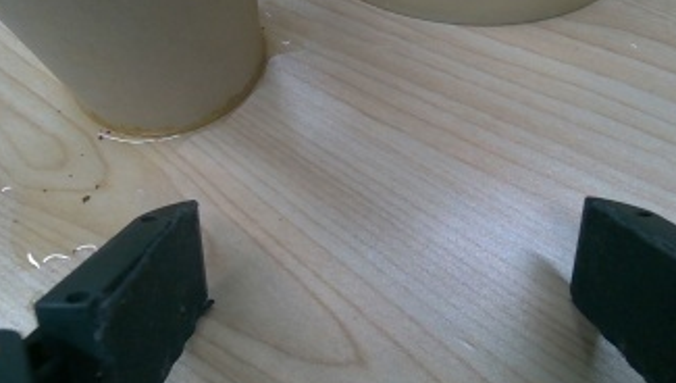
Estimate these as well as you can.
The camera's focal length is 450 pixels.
### How far does the camera sit from pixel 381,340?
96 mm

### Where along the depth axis is pixel 171,334, counting from the camera?
74 mm

### Less than 200 mm from the camera: is that where pixel 446,159 is?
Yes

### So is pixel 647,67 further from the camera than 300 mm, would you say?
No

### how far pixel 450,238 from pixel 647,67
85 mm

